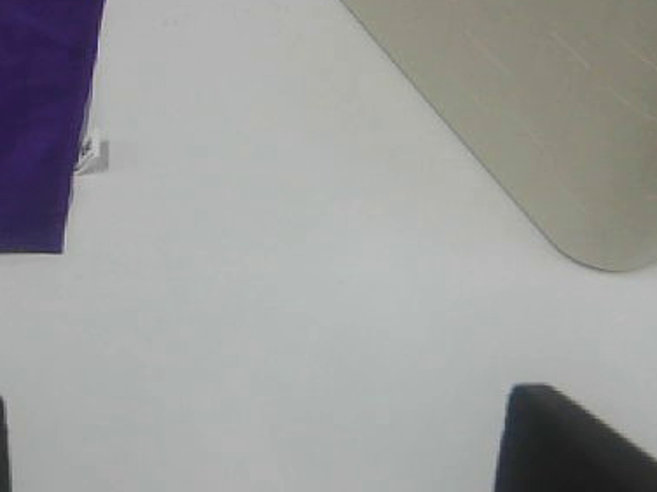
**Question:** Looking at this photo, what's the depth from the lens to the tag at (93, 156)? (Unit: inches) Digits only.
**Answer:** 18.6

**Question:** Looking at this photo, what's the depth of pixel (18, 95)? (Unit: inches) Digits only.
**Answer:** 19.4

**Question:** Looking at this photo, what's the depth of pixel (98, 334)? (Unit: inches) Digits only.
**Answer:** 15.9

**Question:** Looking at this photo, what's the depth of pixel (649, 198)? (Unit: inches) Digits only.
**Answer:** 15.9

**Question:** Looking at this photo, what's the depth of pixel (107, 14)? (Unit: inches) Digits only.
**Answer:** 21.8

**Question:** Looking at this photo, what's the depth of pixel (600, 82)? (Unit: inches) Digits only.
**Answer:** 15.0

